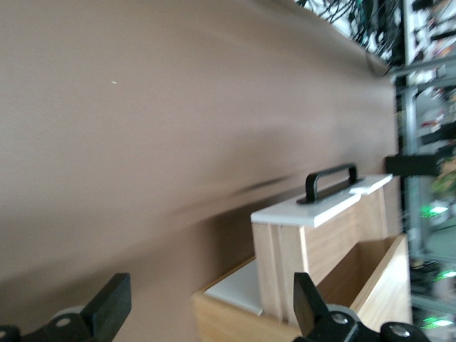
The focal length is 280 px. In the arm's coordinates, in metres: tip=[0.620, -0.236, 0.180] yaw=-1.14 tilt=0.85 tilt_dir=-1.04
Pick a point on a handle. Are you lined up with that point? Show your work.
Handle: at (312, 178)
Going straight down, the gripper lands at: (87, 233)
Gap right in the image ≈ 0.217 m
Gap up in the image ≈ 0.052 m
Image right, in the arm's axes = (cos(yaw), sin(yaw)) = (cos(-1.14), sin(-1.14)) = (0.418, -0.909)
Image up, in the arm's axes = (-sin(yaw), cos(yaw)) = (0.909, 0.418)
Move = gap right · image right + gap up · image up = 0.217 · (0.418, -0.909) + 0.052 · (0.909, 0.418) = (0.138, -0.176) m
Target = tip + move = (0.620, -0.236) + (0.138, -0.176) = (0.758, -0.412) m
Length of the move = √(0.138² + (-0.176)²) = 0.224 m
Lined up (within 0.02 m)? 0.224 ≥ 0.02, so no
